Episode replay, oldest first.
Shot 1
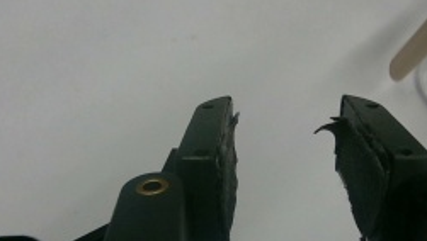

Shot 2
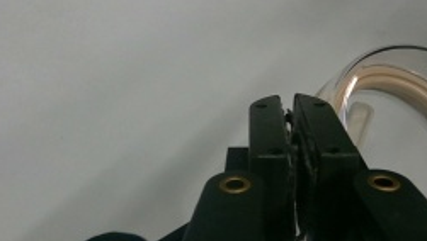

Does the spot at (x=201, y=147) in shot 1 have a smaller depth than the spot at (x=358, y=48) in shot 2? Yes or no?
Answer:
yes
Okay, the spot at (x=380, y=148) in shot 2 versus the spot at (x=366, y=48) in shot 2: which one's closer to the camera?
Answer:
the spot at (x=380, y=148) in shot 2
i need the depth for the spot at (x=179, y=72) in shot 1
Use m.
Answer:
0.265 metres
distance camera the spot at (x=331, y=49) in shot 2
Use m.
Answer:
0.281 metres
